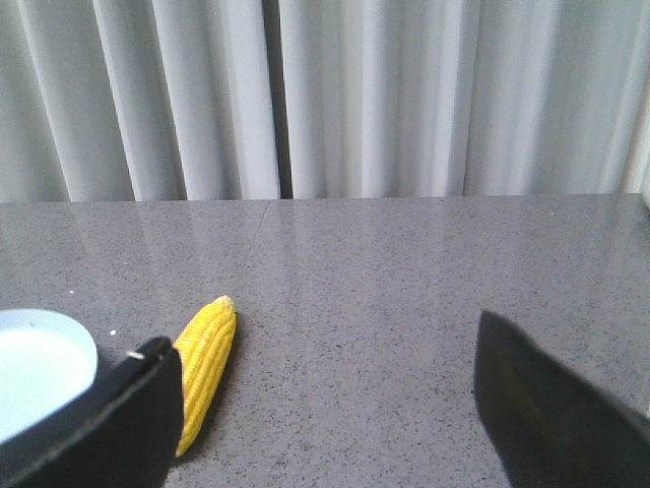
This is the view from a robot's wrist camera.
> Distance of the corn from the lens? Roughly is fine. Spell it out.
Four hundred twenty-six millimetres.
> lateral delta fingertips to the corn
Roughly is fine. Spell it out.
Left: one hundred five millimetres.
